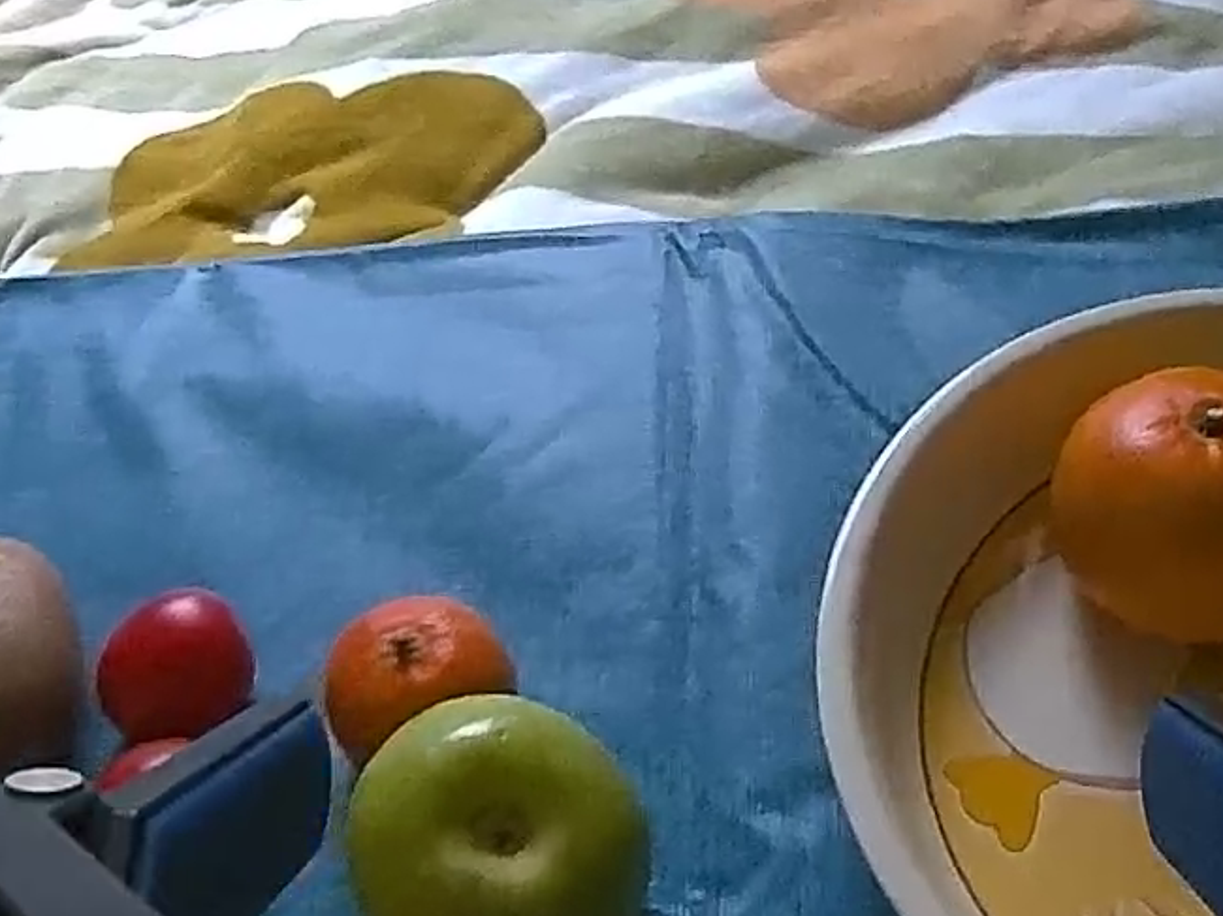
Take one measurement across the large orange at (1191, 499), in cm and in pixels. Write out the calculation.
Actual span: about 5.4 cm
Edges: (1191, 367), (1191, 642)
Span in the image = 642 - 367 = 275 px
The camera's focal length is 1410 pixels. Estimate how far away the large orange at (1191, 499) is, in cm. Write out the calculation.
Distance = focal length * actual span / span in the image = 1410 * 5.4 / 275 = 27.7 cm
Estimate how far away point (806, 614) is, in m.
0.29
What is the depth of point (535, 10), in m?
0.83
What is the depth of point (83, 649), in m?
0.28
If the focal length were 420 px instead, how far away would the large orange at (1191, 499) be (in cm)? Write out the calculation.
Distance = focal length * actual span / span in the image = 420 * 5.4 / 275 = 8.2 cm
